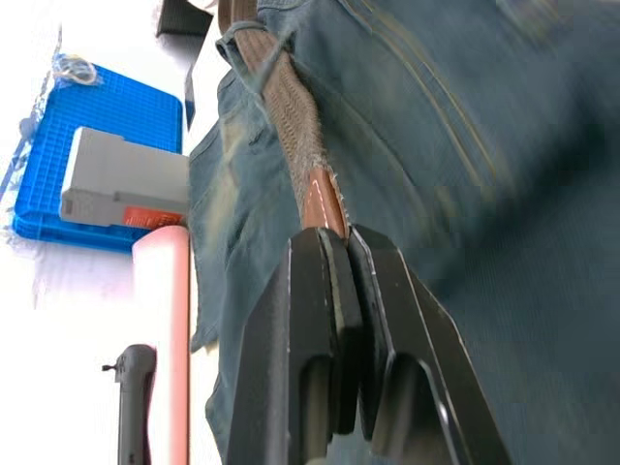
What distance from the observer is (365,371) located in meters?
0.064

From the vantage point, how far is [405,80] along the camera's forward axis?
8.14 inches

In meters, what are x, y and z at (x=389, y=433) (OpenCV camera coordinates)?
(0.013, 0.033, 0.063)

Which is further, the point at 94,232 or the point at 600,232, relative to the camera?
the point at 94,232

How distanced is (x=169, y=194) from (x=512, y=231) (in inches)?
18.56

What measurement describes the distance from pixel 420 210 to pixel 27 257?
1.870 feet

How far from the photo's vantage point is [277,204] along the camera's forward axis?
0.968 feet

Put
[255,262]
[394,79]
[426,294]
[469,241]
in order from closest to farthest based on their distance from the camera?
[426,294] → [469,241] → [394,79] → [255,262]

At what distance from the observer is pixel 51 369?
49.2cm

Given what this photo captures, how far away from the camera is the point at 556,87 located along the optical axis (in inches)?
5.51

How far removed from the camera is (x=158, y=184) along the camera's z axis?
0.531 m

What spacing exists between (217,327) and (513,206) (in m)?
0.285

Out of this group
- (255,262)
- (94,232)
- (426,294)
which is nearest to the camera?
(426,294)

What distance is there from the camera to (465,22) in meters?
0.184

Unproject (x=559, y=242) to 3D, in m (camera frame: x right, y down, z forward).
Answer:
(0.088, 0.004, 0.133)

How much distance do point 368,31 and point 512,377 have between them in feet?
0.645

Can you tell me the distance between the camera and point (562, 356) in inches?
4.94

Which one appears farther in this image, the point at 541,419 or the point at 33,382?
the point at 33,382

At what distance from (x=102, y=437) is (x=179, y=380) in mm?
186

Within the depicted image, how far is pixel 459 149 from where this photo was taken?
0.172 metres

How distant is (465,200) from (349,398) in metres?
0.124

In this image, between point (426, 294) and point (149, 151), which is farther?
point (149, 151)

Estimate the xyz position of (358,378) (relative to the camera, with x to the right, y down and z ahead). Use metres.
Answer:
(0.009, 0.025, 0.065)
